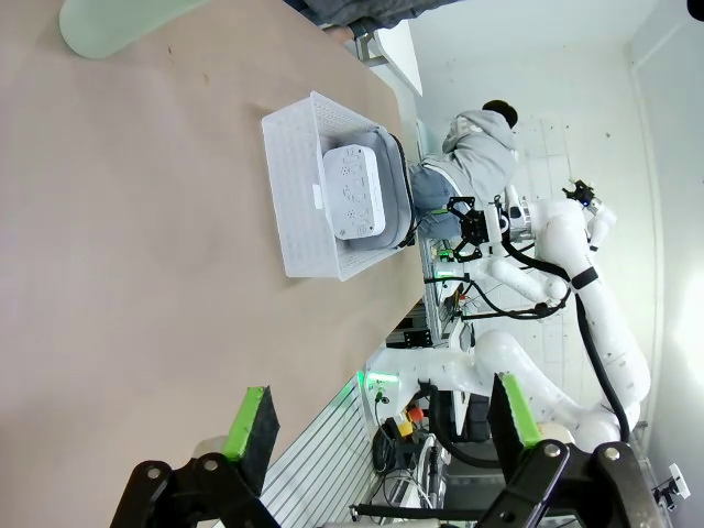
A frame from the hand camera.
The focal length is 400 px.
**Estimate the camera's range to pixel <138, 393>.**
26.0 centimeters.

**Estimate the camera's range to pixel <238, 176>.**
39.9 centimeters.

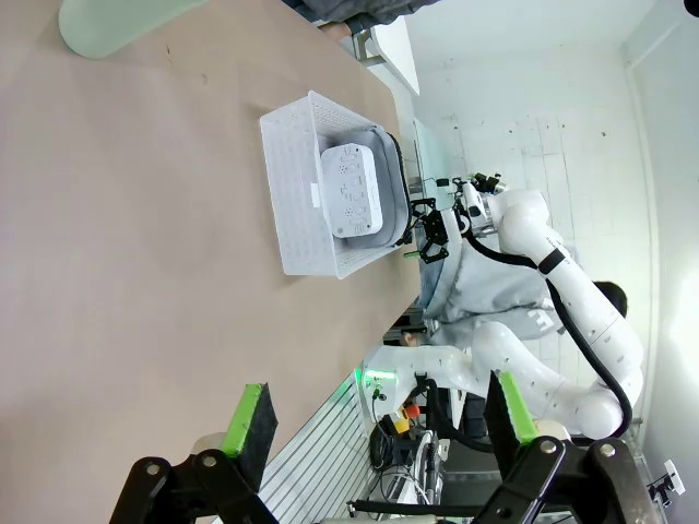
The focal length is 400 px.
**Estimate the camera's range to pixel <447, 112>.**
339.9 centimeters.

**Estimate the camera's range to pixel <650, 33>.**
197.0 centimeters.

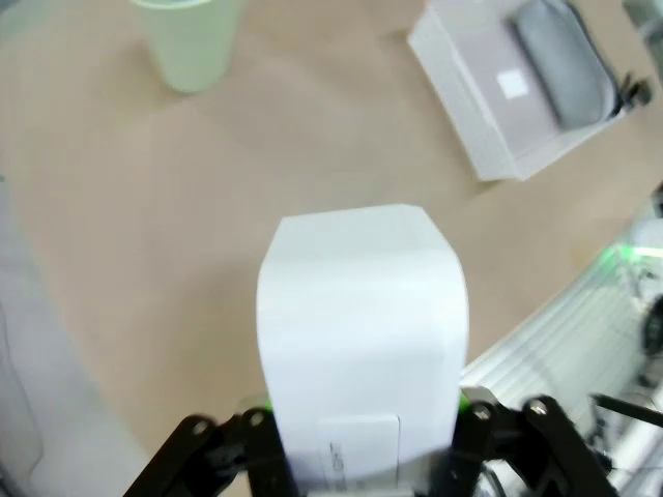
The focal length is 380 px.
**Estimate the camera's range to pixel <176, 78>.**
29.5 centimeters.

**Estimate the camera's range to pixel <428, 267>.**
8.0 centimeters.

